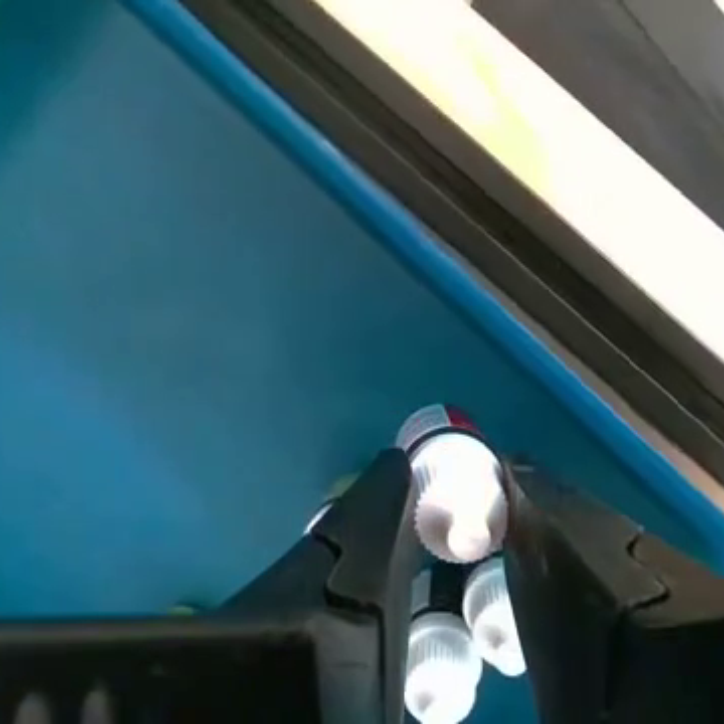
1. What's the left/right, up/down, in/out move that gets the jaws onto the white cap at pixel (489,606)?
0.005 m to the right; 0.021 m down; 0.007 m back
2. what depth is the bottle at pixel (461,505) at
0.093 m
